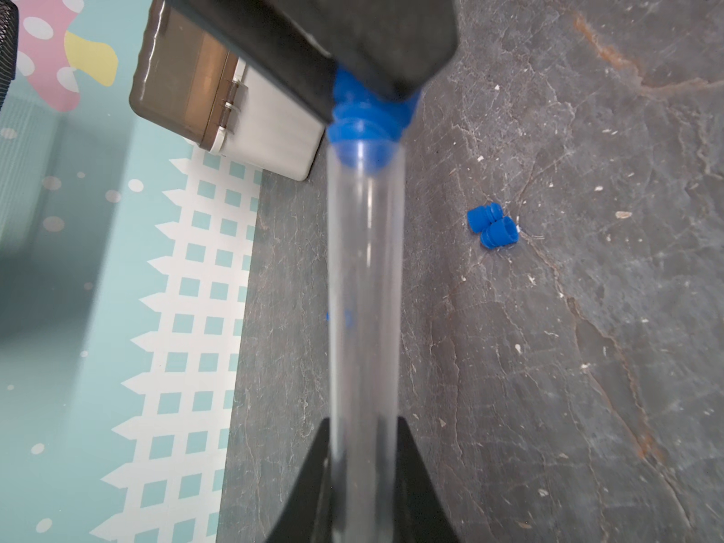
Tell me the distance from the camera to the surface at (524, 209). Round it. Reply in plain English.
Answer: It's 20cm away.
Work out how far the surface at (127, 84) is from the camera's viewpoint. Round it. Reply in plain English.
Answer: Close to 53cm.
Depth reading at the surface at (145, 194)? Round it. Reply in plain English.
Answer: 53cm.
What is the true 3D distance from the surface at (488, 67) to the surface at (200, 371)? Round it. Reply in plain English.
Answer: 58cm
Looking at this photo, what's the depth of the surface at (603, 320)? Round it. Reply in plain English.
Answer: 16cm from the camera.
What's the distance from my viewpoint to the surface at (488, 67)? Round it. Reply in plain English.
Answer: The depth is 24cm.
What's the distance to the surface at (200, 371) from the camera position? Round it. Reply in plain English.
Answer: 54cm.
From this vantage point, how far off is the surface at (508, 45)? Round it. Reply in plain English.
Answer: It's 23cm away.
